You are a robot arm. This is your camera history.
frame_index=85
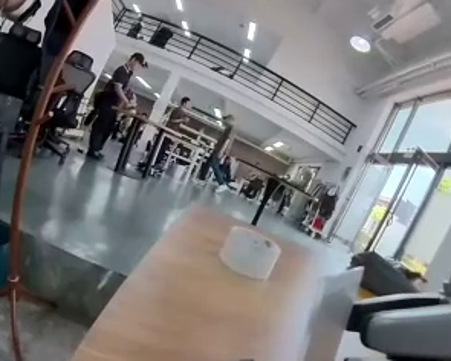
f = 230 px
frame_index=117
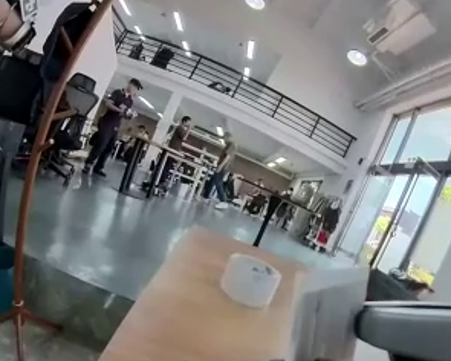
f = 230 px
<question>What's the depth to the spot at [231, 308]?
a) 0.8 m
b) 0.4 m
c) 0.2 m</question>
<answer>b)</answer>
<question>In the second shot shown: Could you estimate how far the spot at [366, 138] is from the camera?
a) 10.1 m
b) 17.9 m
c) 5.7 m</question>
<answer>c)</answer>
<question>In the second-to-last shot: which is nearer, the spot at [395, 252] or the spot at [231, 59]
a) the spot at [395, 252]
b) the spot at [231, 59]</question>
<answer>a)</answer>
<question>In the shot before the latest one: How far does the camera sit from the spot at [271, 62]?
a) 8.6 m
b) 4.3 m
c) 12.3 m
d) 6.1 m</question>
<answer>d)</answer>
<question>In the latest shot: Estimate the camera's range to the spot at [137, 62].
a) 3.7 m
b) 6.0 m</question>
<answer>b)</answer>
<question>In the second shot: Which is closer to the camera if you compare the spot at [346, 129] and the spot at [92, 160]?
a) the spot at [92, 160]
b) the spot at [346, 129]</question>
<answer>a)</answer>
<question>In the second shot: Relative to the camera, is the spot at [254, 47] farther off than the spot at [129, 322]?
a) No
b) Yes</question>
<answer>b)</answer>
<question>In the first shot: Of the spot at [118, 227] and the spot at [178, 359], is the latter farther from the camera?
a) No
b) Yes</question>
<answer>a)</answer>
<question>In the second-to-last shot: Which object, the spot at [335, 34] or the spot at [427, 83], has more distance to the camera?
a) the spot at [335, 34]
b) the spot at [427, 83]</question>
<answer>a)</answer>
